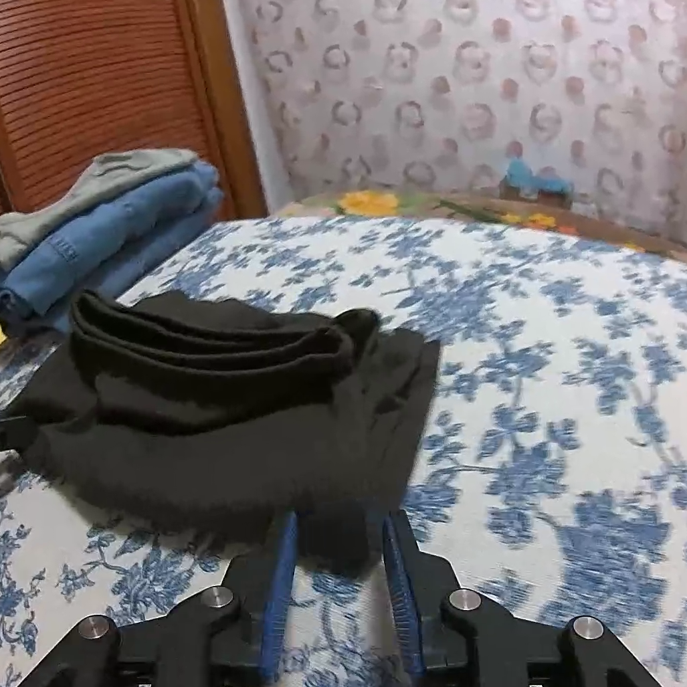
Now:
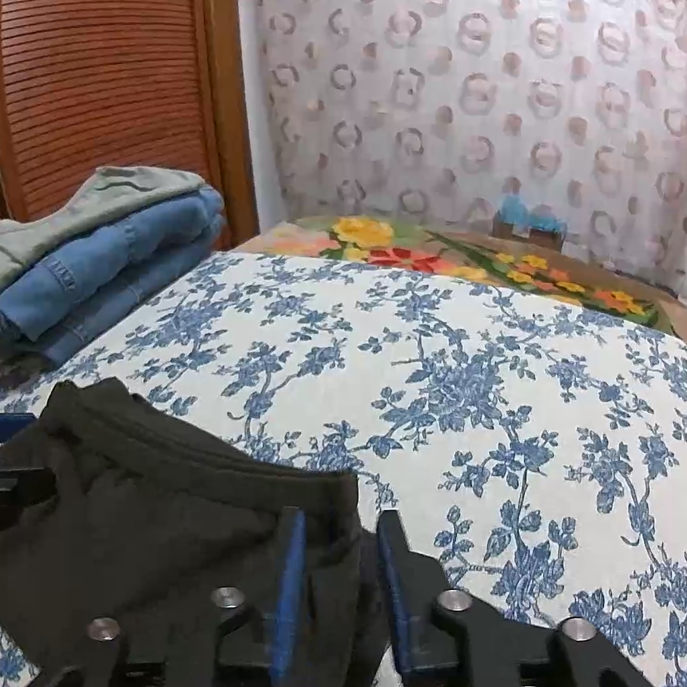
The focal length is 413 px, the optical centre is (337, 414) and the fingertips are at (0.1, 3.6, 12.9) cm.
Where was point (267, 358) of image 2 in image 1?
[262, 301]
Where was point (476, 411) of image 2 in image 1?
[466, 327]
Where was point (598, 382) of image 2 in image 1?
[594, 299]
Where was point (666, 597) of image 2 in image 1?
[684, 499]
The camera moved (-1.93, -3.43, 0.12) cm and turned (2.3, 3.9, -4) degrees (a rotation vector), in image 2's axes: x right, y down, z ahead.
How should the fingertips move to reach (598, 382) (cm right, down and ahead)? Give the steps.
Same point in image 1: (594, 299)
Lens distortion: too large to triangulate
Depth by eye ≈ 24.7 cm
Right of the camera ≈ 18.3 cm
Down from the camera ≈ -2.2 cm
From the fingertips = (right, down, depth) - fingertips = (18.3, -2.2, 24.7) - (0.1, 3.6, 12.9) = (18.2, -5.8, 11.8) cm
Is that point where the fingertips would close? no
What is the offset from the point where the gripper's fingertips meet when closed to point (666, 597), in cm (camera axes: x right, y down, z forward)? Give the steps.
Same point in image 1: (684, 499)
Lens distortion: too large to triangulate
Depth by eye ≈ 13.2 cm
Right of the camera ≈ 15.4 cm
Down from the camera ≈ 8.5 cm
From the fingertips = (right, down, depth) - fingertips = (15.4, 8.5, 13.2) - (0.1, 3.6, 12.9) = (15.3, 4.9, 0.3) cm
Is that point where the fingertips would close? no
